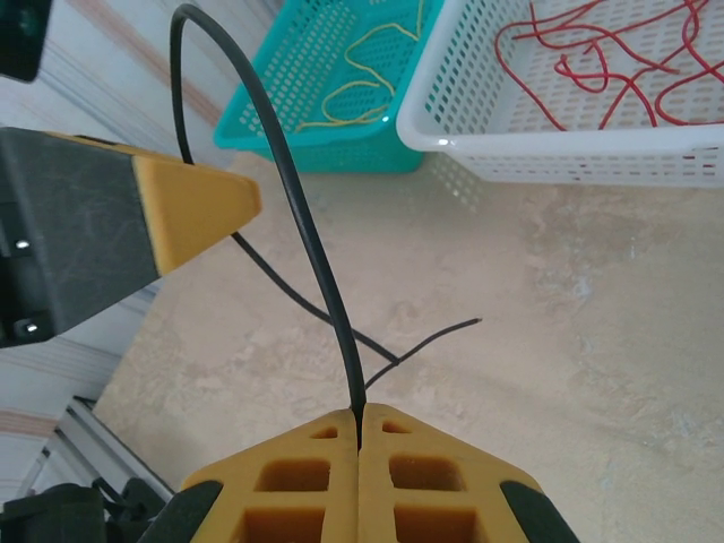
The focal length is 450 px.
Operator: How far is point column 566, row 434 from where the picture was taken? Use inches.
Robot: Around 11.7 inches.
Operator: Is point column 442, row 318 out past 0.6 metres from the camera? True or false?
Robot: false
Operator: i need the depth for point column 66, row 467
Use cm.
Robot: The camera is 57.6 centimetres from point column 66, row 467.
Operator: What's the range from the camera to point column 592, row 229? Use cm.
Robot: Looks like 34.9 centimetres.
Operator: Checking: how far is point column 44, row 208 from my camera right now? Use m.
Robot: Roughly 0.122 metres.
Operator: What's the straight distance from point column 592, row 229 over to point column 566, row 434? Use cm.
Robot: Approximately 15.8 centimetres.
